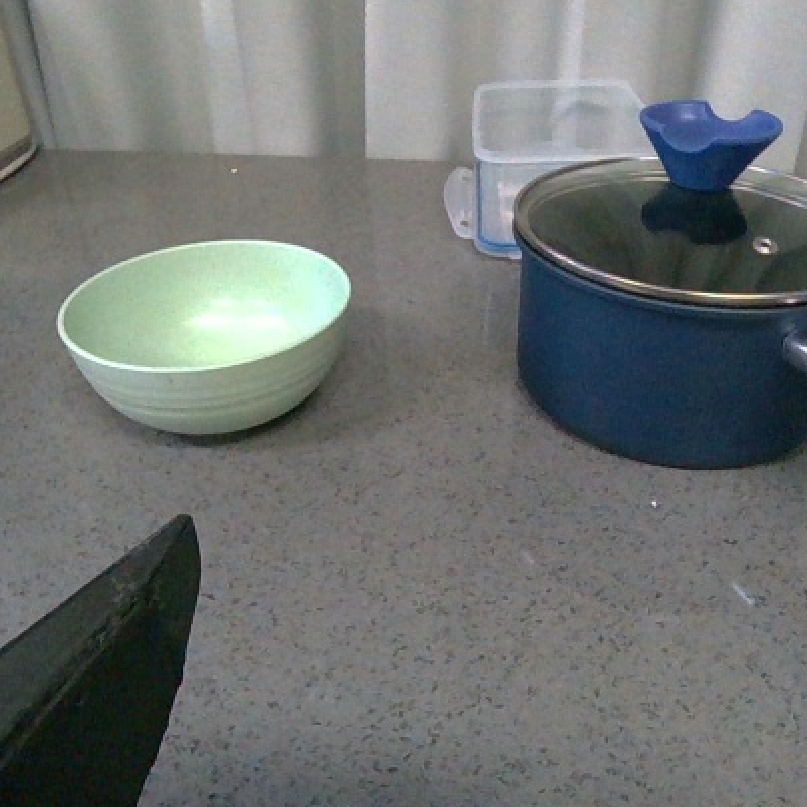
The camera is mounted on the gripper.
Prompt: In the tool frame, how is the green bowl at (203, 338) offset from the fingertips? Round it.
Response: Left 14 centimetres, down 13 centimetres and forward 30 centimetres.

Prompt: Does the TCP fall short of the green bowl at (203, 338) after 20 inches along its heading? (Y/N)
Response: N.

